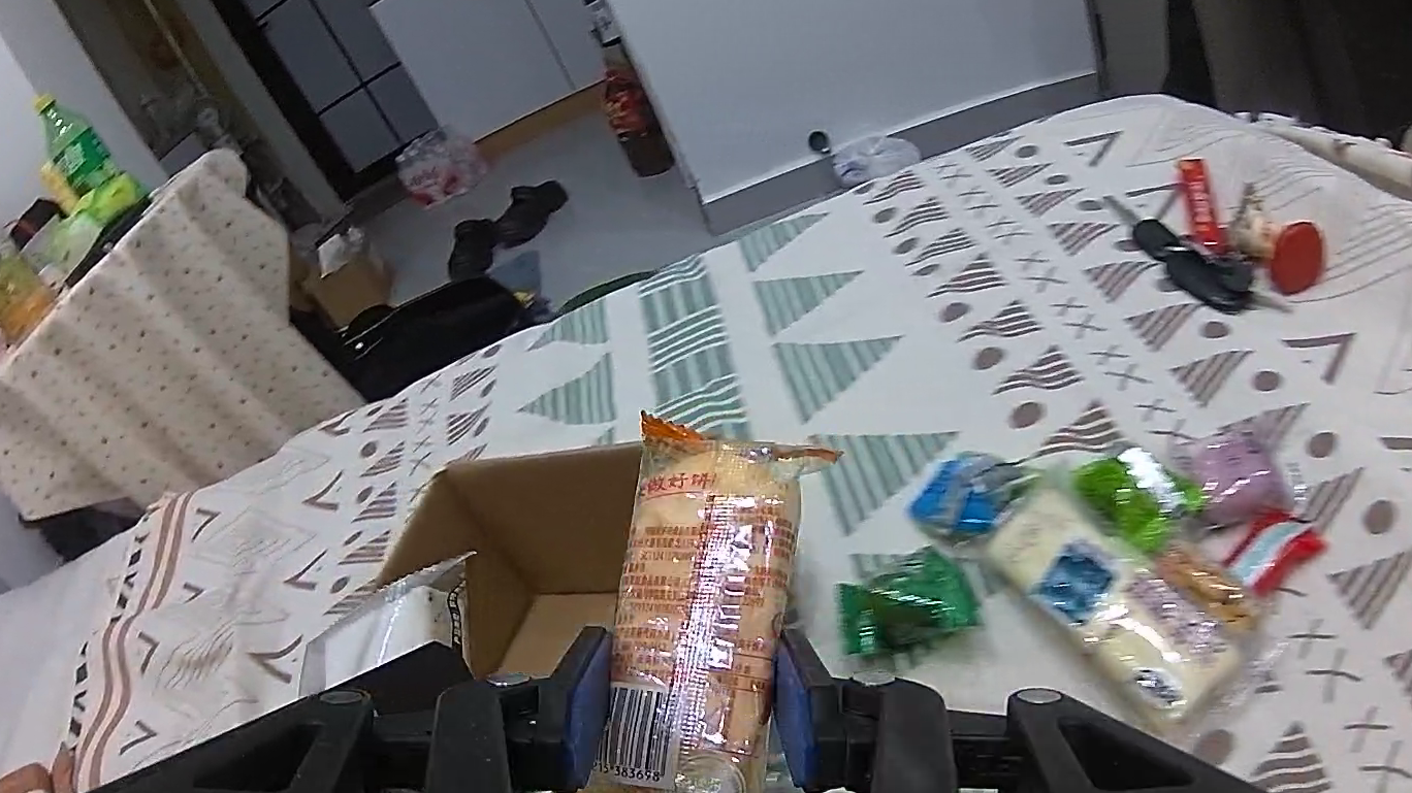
Sorting the image centre and the red disc by x descending, which comes first, the object or the centre?
=> the object
To tow the bright green packet seen at (1127, 490) toward the nearer side edge of the picture, do you pull it left?
=> no
If the photo were rotated 90 degrees counterclockwise, would the red disc appear below or above the dark green packet seen at (916, 601)?
=> above
Turn the image a quarter turn counterclockwise. Which of the red disc or the bright green packet seen at (1127, 490) would then be further left?
=> the red disc
